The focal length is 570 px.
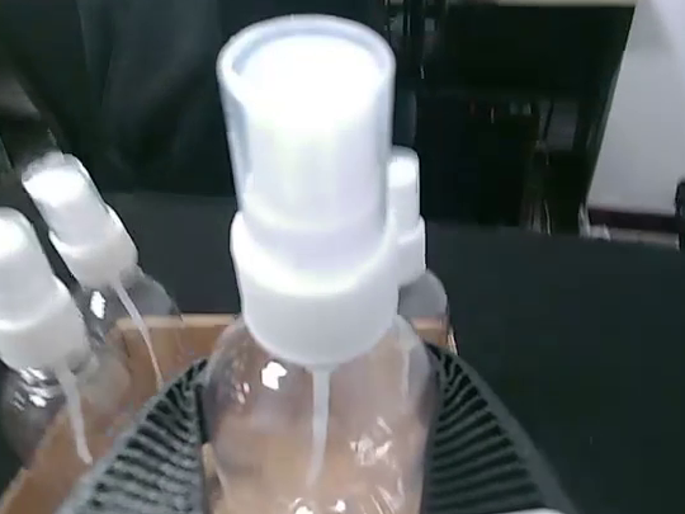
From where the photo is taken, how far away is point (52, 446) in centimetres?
17.6

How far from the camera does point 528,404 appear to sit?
0.910 ft

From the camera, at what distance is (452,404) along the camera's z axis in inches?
4.13

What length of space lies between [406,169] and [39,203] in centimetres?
11.2

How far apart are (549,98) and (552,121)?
8.0 cm

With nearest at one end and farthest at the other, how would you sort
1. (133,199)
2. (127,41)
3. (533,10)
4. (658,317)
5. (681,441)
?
1. (681,441)
2. (658,317)
3. (133,199)
4. (127,41)
5. (533,10)

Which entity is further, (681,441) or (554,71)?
(554,71)

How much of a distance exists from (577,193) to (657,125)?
286 millimetres

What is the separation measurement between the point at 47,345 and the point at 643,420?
250 millimetres

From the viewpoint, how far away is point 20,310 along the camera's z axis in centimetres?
15.2

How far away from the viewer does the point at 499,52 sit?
1554mm

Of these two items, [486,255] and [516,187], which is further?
[516,187]

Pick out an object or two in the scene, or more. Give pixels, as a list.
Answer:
- clear bottle (311,477)

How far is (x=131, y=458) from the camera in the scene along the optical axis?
9.3 centimetres

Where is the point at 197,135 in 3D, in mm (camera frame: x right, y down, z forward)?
(-160, -134, 640)

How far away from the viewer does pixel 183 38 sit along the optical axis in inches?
22.89

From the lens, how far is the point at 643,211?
5.449 feet

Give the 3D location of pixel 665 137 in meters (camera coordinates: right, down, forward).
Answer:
(0.850, -0.314, 1.521)
